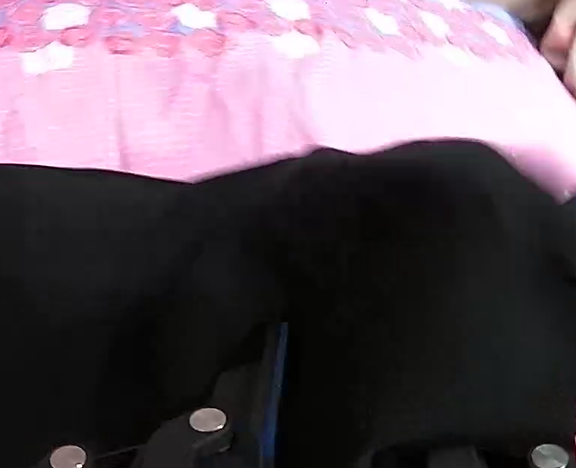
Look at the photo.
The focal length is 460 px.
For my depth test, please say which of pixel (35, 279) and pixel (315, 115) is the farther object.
Pixel (315, 115) is farther.

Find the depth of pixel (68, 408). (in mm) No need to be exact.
That's 151 millimeters.

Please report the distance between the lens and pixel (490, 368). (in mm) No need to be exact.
Maybe 74 millimeters.

